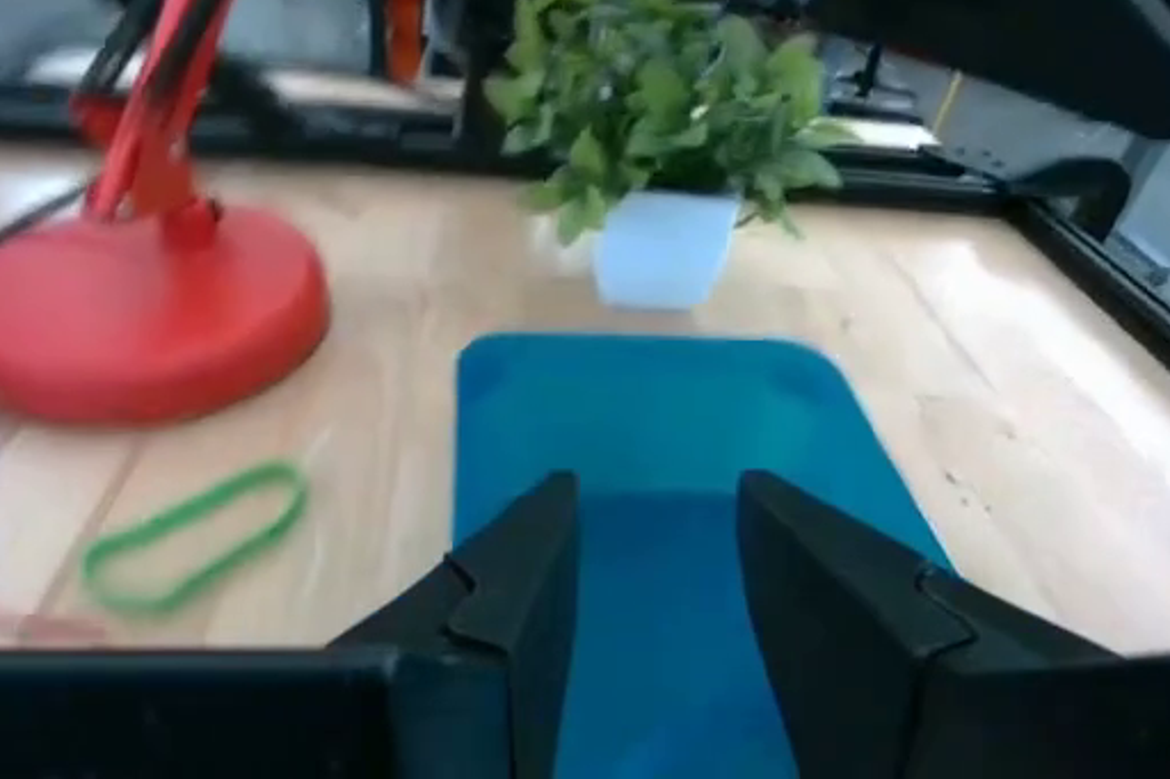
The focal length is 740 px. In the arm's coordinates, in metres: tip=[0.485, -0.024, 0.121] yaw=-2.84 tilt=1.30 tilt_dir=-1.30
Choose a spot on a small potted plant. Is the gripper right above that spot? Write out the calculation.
Small potted plant: at (643, 92)
Where the gripper would land: below the image
Offset right in the image: about 0.014 m
Offset up in the image: about 0.232 m
Image right, in the arm's axes = (cos(yaw), sin(yaw)) = (cos(-2.84), sin(-2.84)) = (-0.955, -0.297)
Image up, in the arm's axes = (-sin(yaw), cos(yaw)) = (0.297, -0.955)
Move = offset right * image right + offset up * image up = 0.014 * (-0.955, -0.297) + 0.232 * (0.297, -0.955) = (0.056, -0.226) m
Target = tip + move = (0.485, -0.024) + (0.056, -0.226) = (0.541, -0.250) m
Distance to move = sqrt(0.056^2 + (-0.226)^2) = 0.233 m
Lined up (within 0.02 m)? 0.233 >= 0.02, so no
